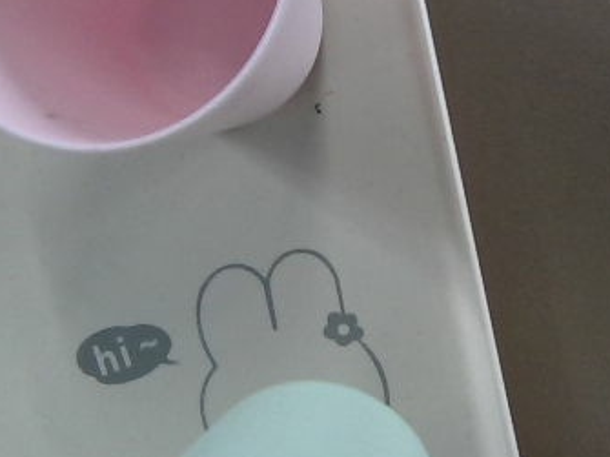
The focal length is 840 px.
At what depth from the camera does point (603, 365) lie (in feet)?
0.735

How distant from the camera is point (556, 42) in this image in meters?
0.223

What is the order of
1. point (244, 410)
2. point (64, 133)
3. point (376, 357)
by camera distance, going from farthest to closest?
1. point (376, 357)
2. point (244, 410)
3. point (64, 133)

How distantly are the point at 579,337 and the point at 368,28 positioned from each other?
103mm

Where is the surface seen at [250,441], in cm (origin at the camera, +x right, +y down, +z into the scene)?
(-1.1, 4.3, 17.3)

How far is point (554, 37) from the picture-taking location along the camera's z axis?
0.223m

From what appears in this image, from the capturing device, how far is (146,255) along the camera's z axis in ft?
0.802

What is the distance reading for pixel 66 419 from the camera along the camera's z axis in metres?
0.250

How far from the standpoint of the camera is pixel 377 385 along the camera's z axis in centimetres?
23.4

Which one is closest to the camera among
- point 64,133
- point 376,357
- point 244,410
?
point 64,133

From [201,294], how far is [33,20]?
3.42 inches

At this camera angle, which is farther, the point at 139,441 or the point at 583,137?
the point at 139,441

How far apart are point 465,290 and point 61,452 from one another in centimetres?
12.5

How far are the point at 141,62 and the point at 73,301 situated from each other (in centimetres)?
7.1

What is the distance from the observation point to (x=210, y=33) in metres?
0.236

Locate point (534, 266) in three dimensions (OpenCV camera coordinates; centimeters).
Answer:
(6.3, 1.1, 22.7)

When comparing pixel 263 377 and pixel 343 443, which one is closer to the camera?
pixel 343 443

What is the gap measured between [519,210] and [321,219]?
0.055 meters

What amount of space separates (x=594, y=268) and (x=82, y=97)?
139 mm

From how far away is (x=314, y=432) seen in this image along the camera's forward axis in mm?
183

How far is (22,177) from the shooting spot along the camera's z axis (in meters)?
0.250

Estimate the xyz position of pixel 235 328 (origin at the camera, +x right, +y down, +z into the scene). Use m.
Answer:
(-0.019, 0.028, 0.241)

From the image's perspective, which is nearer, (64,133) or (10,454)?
(64,133)
